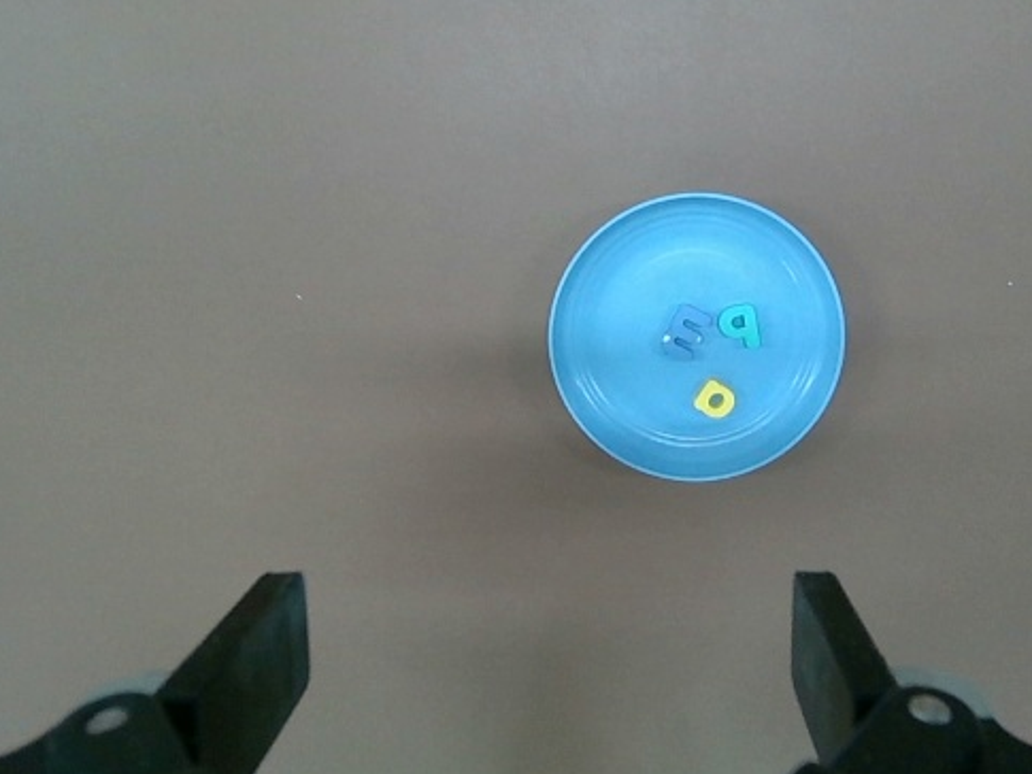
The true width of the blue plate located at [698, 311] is 196 mm.
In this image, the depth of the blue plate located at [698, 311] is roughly 566 mm.
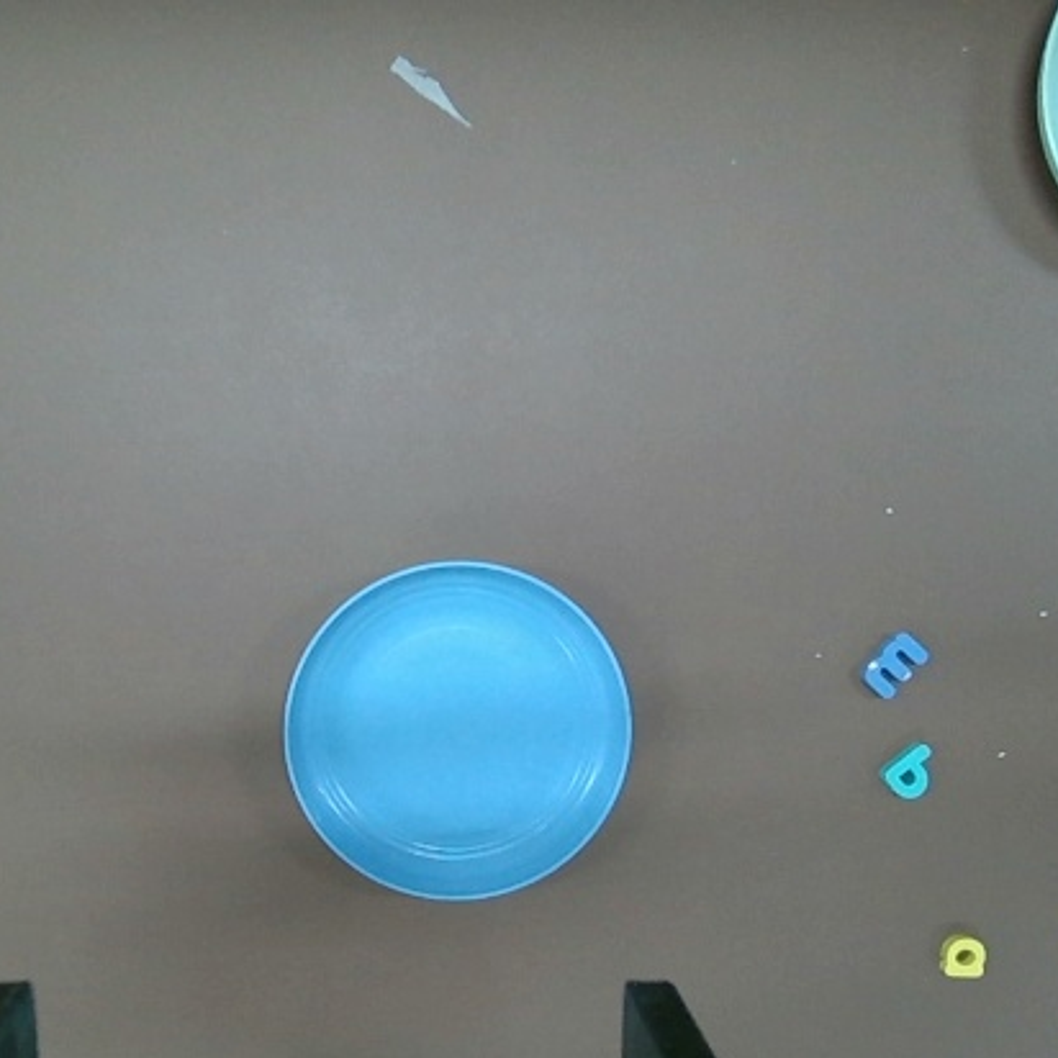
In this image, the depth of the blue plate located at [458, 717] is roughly 582 mm.
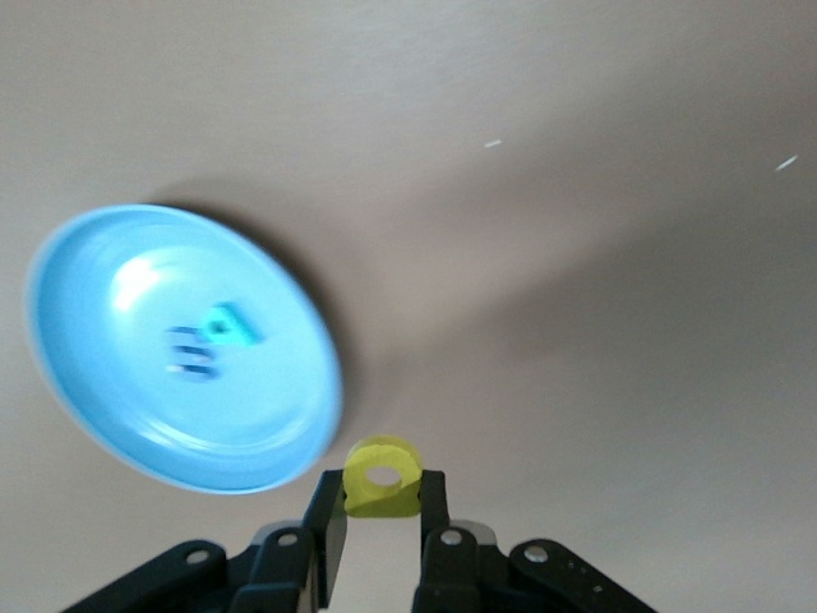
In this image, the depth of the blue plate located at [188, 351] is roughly 313 mm.
